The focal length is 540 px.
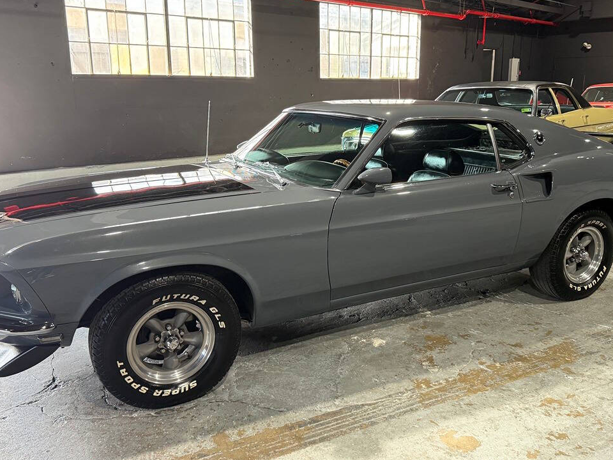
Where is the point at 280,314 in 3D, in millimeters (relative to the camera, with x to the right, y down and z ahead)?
(-146, 466, 2943)

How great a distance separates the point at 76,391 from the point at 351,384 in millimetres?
1502

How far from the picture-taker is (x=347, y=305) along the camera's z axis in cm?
316

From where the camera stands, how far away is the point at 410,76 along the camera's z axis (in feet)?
50.7

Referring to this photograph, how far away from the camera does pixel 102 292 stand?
8.15 ft

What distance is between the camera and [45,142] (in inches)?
358

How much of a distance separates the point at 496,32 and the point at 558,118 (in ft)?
33.0

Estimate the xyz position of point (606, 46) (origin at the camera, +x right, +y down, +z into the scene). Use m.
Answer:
(10.32, -6.30, 18.38)

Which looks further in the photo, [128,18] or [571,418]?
[128,18]

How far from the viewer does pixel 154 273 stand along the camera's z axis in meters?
2.58

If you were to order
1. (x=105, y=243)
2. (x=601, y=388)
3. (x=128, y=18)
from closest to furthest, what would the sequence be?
(x=105, y=243) → (x=601, y=388) → (x=128, y=18)

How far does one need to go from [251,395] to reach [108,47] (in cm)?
858

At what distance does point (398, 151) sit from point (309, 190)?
0.84 m

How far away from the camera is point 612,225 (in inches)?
160

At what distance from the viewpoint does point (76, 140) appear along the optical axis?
372 inches

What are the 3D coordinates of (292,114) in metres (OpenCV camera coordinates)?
(-0.10, -0.84, 3.90)

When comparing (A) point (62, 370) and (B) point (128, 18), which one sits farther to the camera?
(B) point (128, 18)

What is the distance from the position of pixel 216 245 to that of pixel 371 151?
1.10 meters

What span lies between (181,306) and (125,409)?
637mm

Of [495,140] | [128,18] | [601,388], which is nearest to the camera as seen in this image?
[601,388]

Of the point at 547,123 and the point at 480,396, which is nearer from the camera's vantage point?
the point at 480,396

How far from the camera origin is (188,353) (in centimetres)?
277

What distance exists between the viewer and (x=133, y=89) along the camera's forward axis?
9.95 m
